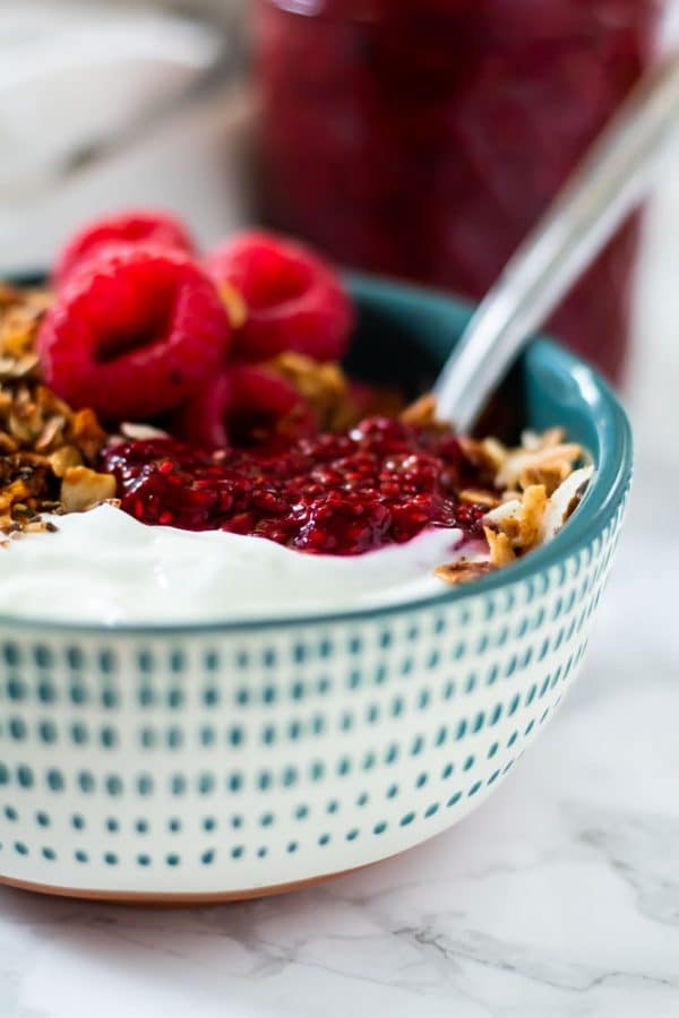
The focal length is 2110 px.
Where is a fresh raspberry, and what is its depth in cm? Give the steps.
Pixel: (135, 333)
Opposite edges: (44, 373), (218, 299)
Size in pixels = √((218 − 44)² + (373 − 299)²) = 189 px
Actual size ≈ 2.2 cm
Distance from the camera = focal length × actual size ÷ size in pixels = 2110 × 2.2 ÷ 189 = 24.6 cm
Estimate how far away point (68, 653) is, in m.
0.191
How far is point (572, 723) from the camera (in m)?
0.249
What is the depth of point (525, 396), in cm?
26.8
